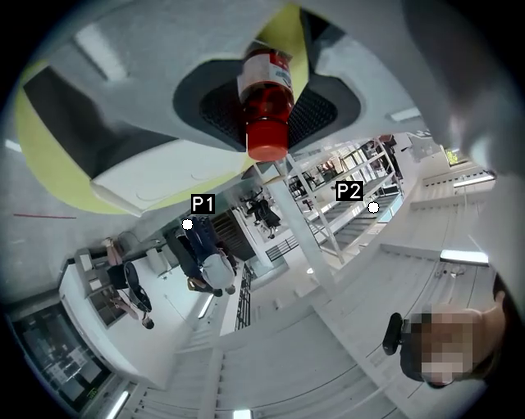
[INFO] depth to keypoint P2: 1.97m
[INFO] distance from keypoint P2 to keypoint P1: 3.60m
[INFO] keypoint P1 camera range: 2.09m
